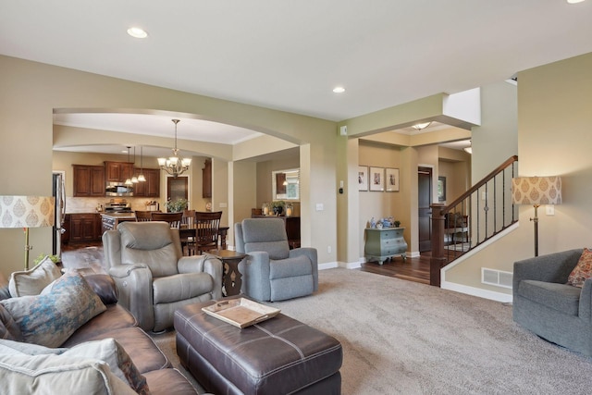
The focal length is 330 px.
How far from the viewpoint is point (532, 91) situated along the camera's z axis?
374cm

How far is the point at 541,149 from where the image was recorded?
12.1 feet

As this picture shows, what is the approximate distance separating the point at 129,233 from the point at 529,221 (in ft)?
14.7

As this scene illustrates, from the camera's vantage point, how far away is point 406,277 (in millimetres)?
5258

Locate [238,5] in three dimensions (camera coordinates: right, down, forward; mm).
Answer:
(-442, -1471, 2494)

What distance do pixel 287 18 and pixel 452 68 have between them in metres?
2.13

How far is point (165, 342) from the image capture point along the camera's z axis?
2.82 m

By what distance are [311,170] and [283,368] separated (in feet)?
14.2

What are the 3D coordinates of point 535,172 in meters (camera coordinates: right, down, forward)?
(2.73, -0.29, 3.73)

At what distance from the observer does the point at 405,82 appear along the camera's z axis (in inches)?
163

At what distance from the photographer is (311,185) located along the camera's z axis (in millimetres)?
5750

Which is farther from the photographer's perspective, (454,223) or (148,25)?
(454,223)

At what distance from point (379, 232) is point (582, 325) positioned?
389 cm

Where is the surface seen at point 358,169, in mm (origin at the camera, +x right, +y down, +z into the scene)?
(1210, -538, 6320)

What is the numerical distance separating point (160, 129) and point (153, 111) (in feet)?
8.50

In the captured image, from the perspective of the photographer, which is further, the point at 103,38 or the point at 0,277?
the point at 103,38

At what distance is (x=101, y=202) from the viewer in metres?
9.95

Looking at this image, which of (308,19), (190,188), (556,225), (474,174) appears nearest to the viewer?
(308,19)

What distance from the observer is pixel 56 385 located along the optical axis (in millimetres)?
689

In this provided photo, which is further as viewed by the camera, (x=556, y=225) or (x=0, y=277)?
(x=556, y=225)

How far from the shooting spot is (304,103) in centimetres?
497

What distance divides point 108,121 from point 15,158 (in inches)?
109

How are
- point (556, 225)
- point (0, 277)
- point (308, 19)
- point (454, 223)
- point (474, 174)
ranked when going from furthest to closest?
point (454, 223) > point (474, 174) > point (556, 225) > point (308, 19) > point (0, 277)
